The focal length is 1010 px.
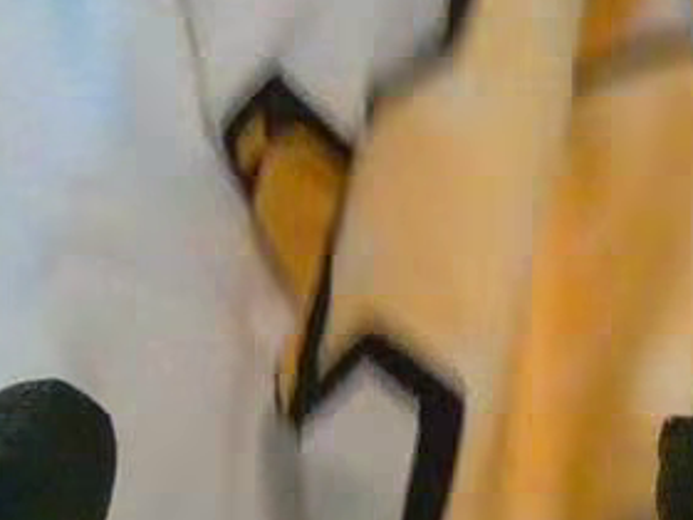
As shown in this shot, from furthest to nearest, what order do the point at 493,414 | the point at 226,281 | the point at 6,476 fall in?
1. the point at 226,281
2. the point at 493,414
3. the point at 6,476

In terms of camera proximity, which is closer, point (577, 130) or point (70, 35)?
point (577, 130)

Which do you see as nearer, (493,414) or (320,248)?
(493,414)

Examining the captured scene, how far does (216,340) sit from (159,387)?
15 millimetres

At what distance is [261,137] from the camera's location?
0.683ft

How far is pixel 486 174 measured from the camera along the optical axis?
154 mm

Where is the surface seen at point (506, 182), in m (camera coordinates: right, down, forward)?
(0.024, -0.011, 0.154)

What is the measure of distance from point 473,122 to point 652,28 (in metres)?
0.046

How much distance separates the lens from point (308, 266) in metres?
0.195

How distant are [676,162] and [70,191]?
0.113m

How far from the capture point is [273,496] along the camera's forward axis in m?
0.184

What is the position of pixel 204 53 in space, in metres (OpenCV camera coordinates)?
(-0.032, -0.046, 0.230)

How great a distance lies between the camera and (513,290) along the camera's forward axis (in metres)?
0.146

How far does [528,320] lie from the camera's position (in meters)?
0.147

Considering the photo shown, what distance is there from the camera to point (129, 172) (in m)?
0.208

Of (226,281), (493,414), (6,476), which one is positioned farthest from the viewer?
(226,281)

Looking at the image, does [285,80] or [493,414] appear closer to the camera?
[493,414]

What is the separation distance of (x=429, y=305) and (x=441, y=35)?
54 millimetres

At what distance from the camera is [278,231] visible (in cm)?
20.3

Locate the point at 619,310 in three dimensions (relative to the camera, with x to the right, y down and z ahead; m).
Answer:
(0.039, 0.008, 0.146)

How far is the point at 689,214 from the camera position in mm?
154

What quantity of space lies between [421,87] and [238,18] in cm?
7.9
